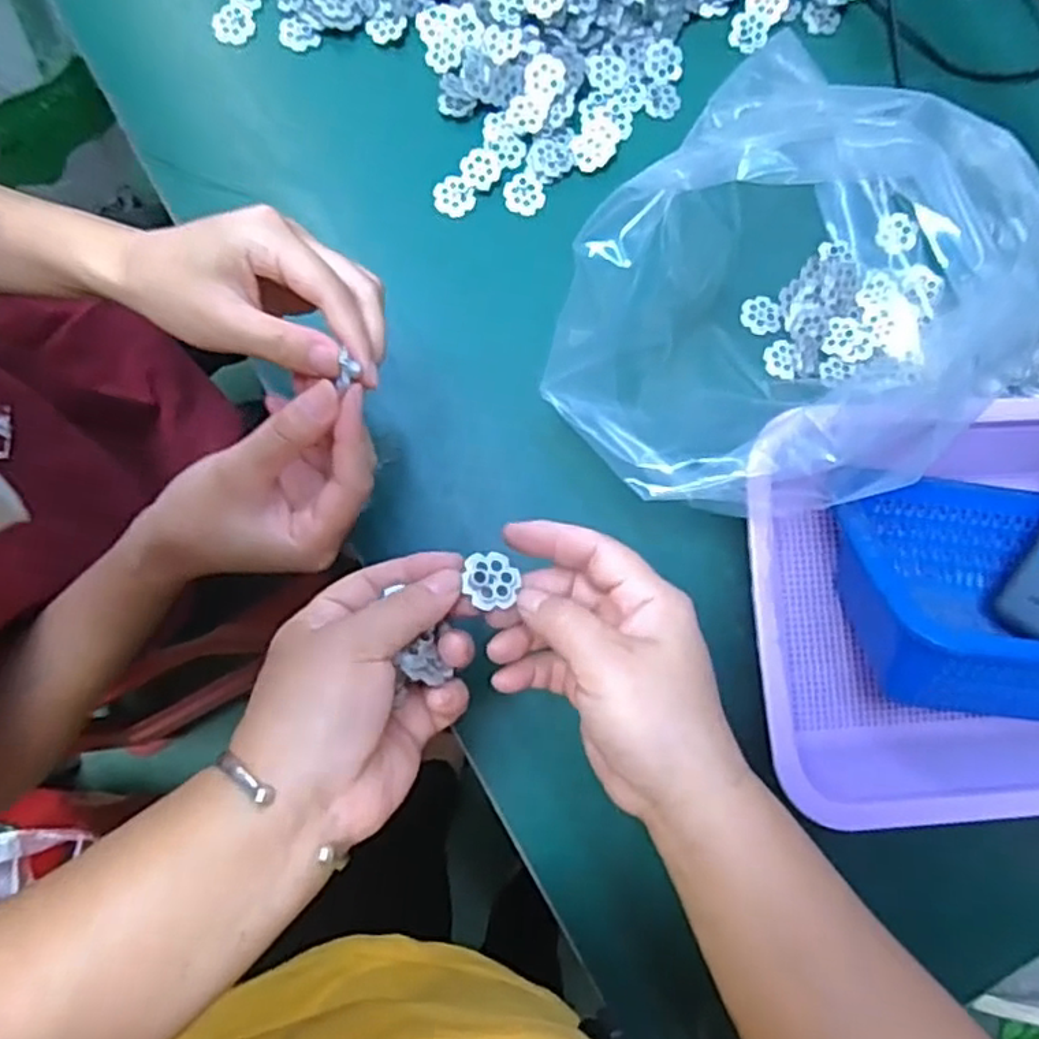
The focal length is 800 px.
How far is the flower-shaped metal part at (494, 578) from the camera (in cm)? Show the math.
Edges: (489, 551), (489, 613)
Actual span ≈ 2.5 cm
Span in pixels = 613 - 551 = 62 px
Distance = focal length × actual span / span in pixels = 800 × 2.5 / 62 = 32.3 cm
